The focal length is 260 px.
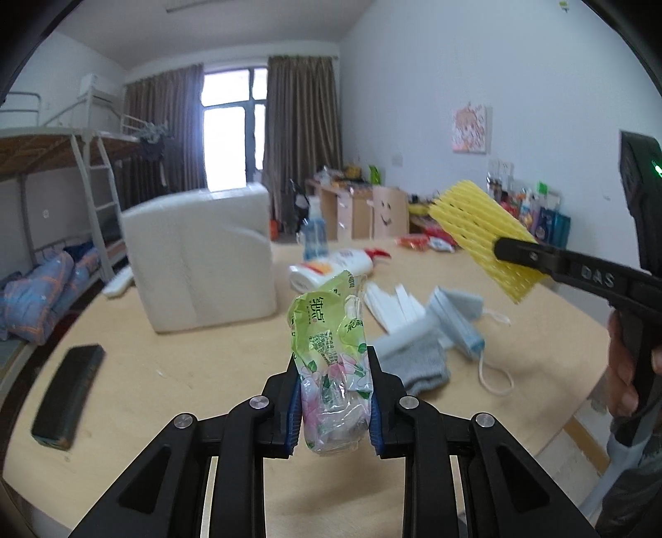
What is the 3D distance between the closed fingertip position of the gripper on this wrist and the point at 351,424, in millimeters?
51

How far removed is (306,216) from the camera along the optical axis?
303.6cm

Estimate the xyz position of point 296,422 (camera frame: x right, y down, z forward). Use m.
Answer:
(-0.012, 0.046, 0.078)

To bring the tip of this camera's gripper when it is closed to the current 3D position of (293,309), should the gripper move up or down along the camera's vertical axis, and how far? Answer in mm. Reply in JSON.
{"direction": "up", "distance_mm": 25}

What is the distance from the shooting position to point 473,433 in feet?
0.195

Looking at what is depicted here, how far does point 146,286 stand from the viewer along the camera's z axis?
0.243 m

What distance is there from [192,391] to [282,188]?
3520 millimetres

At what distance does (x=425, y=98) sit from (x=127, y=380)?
2151 millimetres

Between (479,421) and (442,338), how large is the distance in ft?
0.731

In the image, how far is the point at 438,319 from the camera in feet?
0.884

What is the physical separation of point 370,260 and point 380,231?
2.848 feet

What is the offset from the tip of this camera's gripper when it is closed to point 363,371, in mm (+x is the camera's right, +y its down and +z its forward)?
(11, -4, -39)

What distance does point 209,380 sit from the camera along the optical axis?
0.722 ft

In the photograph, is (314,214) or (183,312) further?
(314,214)

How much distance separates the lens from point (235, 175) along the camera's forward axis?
3308 mm

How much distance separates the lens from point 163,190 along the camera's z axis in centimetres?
272.1

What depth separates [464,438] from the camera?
61mm

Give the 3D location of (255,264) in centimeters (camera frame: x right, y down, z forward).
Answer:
(-9.0, -2.7, 28.3)

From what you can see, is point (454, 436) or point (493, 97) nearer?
point (454, 436)

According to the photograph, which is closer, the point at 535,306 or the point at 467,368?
the point at 467,368

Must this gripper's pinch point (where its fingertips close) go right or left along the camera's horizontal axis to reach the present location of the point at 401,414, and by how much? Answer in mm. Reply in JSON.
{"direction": "right", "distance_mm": 22}

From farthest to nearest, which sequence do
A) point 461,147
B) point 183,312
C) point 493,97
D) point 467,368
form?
1. point 461,147
2. point 493,97
3. point 183,312
4. point 467,368

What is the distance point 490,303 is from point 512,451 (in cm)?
37.2

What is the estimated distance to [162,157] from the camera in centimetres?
230.7

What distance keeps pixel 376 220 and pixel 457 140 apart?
0.800m

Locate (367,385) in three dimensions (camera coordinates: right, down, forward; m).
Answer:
(0.012, 0.035, 0.087)

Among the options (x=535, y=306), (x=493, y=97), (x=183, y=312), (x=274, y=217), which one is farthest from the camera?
(x=274, y=217)
